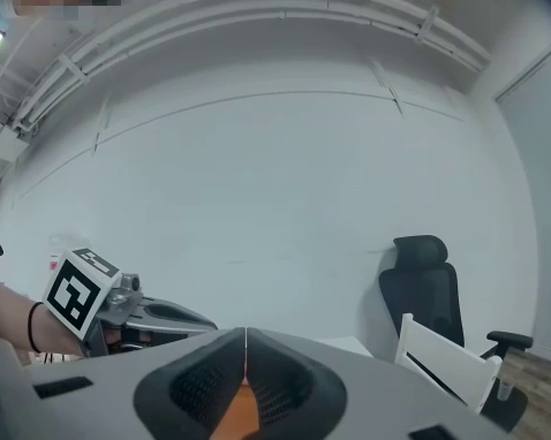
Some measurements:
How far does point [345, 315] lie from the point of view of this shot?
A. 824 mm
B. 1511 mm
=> A.
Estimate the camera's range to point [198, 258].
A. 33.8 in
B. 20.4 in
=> A.
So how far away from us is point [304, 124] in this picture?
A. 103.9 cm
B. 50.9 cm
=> A.
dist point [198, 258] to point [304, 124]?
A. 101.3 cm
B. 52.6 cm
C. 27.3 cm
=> A.
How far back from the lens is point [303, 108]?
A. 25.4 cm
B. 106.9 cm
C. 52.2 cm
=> B.
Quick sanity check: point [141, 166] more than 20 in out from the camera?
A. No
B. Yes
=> B.
